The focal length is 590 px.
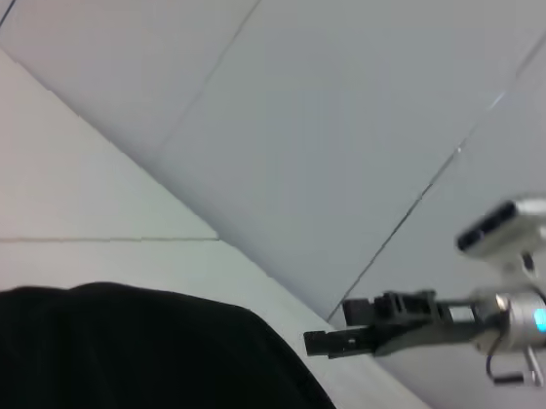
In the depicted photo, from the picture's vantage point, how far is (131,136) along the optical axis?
3.154 ft

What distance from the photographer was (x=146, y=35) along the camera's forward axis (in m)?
0.96

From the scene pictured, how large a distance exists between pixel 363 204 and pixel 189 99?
1.050 ft

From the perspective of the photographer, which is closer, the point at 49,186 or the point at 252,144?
the point at 49,186

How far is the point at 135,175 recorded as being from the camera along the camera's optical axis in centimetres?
87.2

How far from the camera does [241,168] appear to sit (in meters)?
0.91

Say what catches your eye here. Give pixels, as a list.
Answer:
- shirt (101,356)

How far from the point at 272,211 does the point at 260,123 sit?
0.448 ft

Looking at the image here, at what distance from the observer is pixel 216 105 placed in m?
0.92

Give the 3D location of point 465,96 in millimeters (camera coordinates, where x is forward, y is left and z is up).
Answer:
(818, -261, 146)

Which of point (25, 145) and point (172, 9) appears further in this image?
point (172, 9)

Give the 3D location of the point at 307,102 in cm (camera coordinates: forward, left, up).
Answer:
(88.0, -5.1, 15.1)

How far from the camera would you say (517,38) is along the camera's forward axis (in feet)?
2.64

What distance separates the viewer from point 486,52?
81.4cm

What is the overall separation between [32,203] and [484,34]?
2.017 feet

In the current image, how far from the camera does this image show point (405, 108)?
83.9 centimetres

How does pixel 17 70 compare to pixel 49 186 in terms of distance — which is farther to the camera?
pixel 17 70

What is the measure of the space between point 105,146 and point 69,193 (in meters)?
0.26
